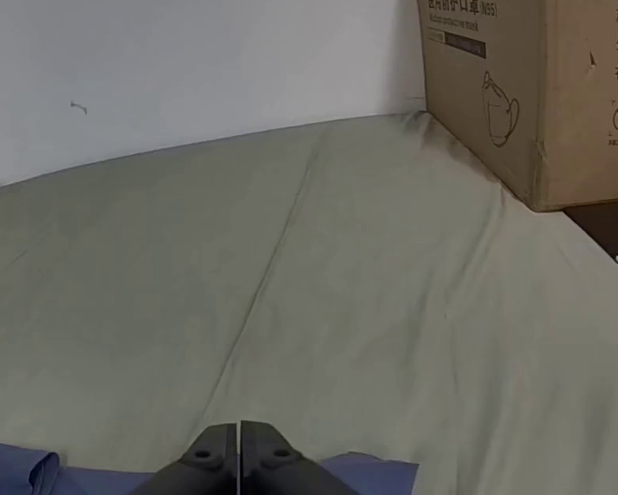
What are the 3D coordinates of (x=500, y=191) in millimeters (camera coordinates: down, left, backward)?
(-91, -321, -705)

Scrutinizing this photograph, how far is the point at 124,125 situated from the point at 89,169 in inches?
5.98

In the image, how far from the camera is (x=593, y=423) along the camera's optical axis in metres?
0.328

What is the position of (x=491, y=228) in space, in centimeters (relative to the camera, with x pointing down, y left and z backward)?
(-2.6, -26.1, -61.0)

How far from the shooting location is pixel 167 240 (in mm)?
678

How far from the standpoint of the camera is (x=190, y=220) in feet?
2.404

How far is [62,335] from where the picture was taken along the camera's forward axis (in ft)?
1.632

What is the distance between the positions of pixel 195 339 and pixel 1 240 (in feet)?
1.992

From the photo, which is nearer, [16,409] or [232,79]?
[16,409]

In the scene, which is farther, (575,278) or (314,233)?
(314,233)

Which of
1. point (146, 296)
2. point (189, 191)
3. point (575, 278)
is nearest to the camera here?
point (575, 278)

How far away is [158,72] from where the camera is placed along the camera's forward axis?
1.046 metres

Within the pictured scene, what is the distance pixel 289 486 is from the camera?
7.9 cm

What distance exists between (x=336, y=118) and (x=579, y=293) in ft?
2.710

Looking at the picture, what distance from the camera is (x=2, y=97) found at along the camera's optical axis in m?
1.016

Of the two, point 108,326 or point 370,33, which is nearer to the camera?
point 108,326

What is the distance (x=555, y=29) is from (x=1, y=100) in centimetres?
131.5

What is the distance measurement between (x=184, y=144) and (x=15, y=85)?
524 mm

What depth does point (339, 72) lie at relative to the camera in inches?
42.99

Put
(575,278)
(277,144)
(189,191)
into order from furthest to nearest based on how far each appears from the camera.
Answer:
(277,144), (189,191), (575,278)

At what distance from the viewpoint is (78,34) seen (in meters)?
0.965

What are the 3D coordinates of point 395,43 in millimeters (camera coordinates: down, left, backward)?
(-514, -234, -1064)

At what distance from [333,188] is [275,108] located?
45.6 cm
